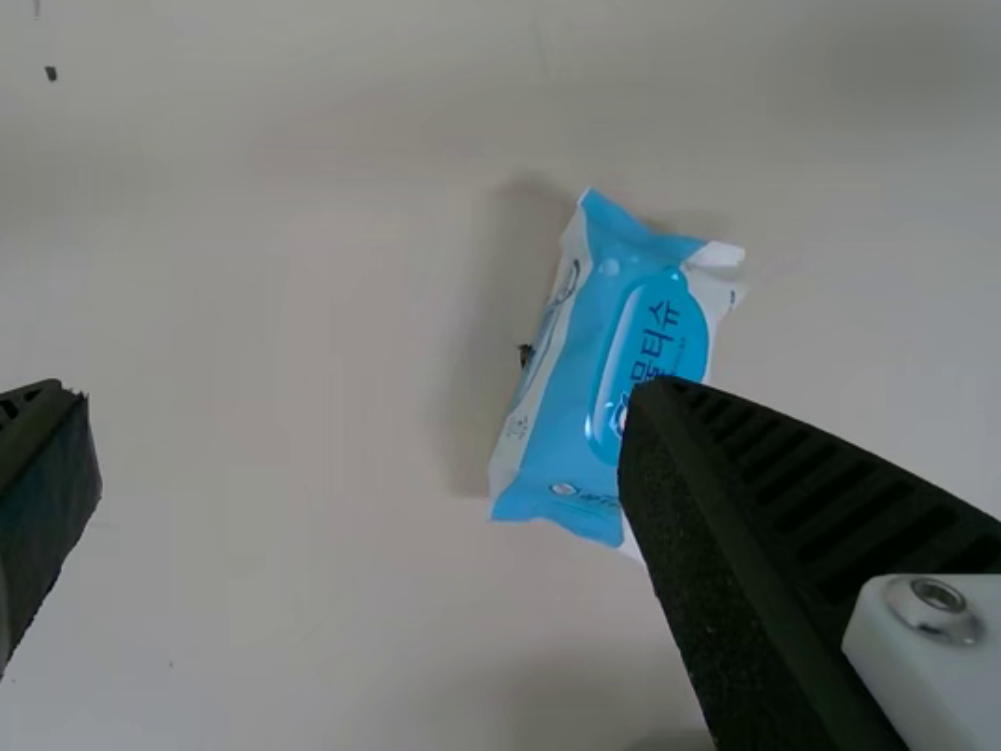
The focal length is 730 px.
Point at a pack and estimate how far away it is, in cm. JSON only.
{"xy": [614, 368], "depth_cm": 28.9}
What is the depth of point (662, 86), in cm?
37.0
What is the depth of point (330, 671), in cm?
30.6
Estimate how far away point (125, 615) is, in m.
0.294
